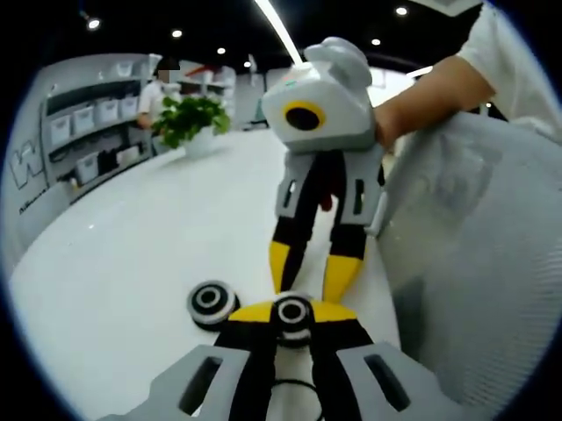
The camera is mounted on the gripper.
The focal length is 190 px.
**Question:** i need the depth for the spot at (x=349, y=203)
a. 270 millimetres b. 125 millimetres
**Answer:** b

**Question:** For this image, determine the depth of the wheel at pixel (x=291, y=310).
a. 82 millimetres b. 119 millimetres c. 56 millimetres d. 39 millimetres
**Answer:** b

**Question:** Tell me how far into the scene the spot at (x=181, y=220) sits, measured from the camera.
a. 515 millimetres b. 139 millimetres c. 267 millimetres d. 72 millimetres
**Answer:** c

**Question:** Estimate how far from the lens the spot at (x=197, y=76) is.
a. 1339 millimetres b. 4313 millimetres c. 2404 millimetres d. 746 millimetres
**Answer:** c

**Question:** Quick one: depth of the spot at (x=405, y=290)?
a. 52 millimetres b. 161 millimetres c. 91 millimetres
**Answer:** b

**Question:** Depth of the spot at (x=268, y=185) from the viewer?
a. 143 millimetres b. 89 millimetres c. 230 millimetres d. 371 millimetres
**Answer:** d

